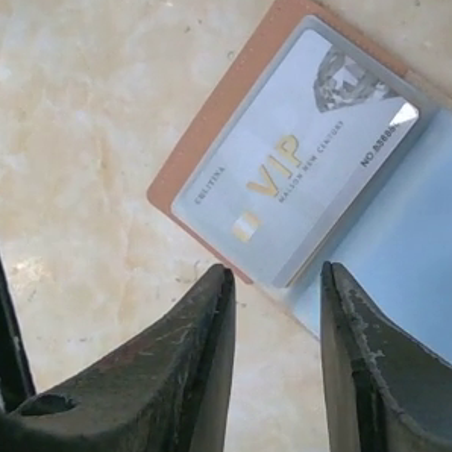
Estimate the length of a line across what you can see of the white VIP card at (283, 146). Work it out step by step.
Actual span ~ 5.7 cm
Endpoints: (236, 112), (355, 199)
Span in pixels = sqrt((355 - 236)**2 + (199 - 112)**2) = 147 px
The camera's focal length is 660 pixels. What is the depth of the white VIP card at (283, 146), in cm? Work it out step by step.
Distance from the camera = focal length * actual span / span in pixels = 660 * 5.7 / 147 = 25.6 cm
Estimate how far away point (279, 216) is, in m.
0.250
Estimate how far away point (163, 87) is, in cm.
27.5
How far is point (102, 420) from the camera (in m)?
0.066
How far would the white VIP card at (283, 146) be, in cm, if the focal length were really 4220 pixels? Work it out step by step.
Distance from the camera = focal length * actual span / span in pixels = 4220 * 5.7 / 147 = 163.6 cm
